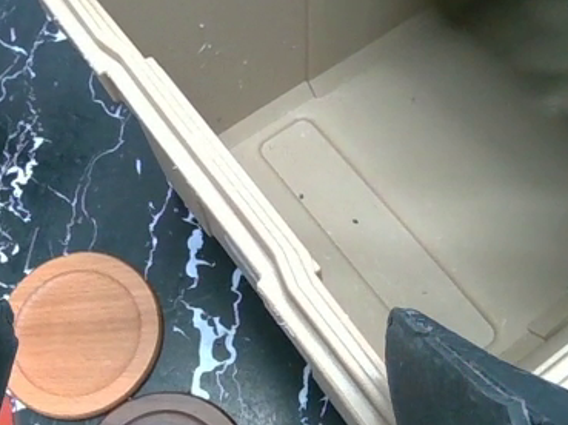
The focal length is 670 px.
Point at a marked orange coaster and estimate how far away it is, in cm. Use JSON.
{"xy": [90, 322], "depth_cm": 35.4}
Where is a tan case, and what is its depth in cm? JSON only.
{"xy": [425, 153], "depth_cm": 37.7}
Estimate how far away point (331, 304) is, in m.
0.18
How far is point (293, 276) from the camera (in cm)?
17.7
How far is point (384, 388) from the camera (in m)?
0.16
